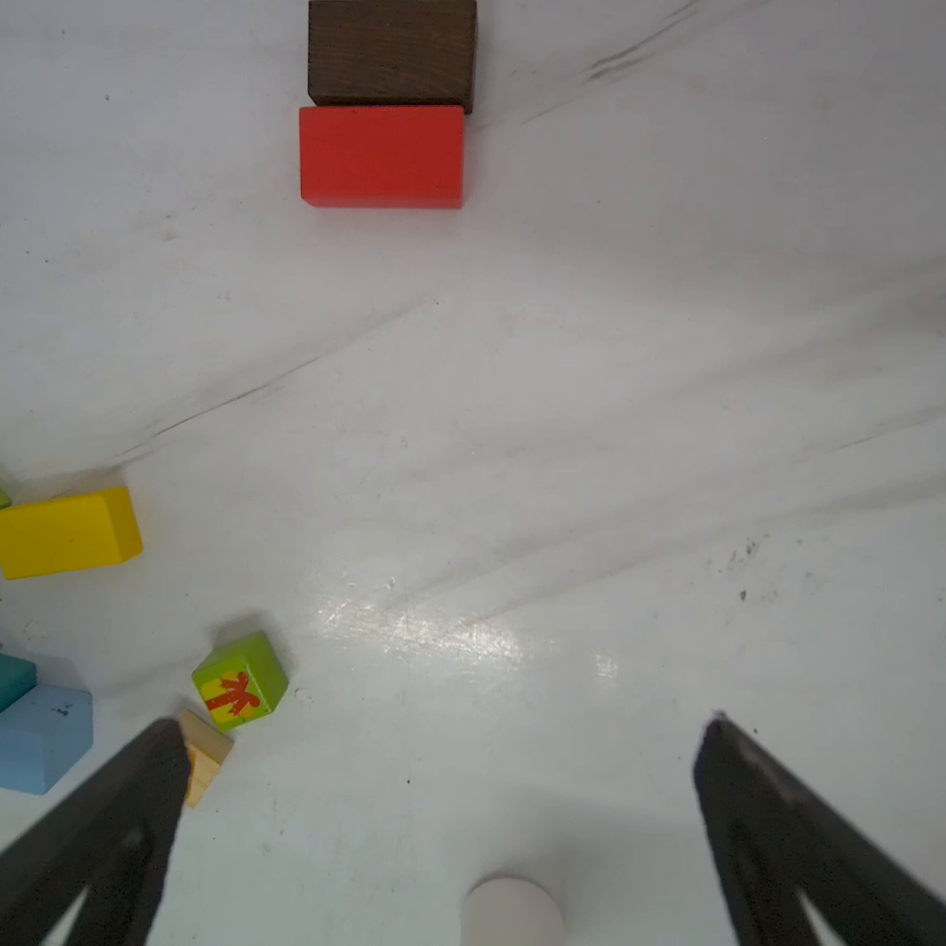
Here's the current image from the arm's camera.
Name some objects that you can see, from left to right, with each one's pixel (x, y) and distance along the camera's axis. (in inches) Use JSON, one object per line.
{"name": "natural wooden block", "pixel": [240, 682], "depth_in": 9.1}
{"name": "dark brown wooden block", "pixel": [361, 52], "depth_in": 7.3}
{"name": "red block", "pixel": [374, 156], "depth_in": 7.5}

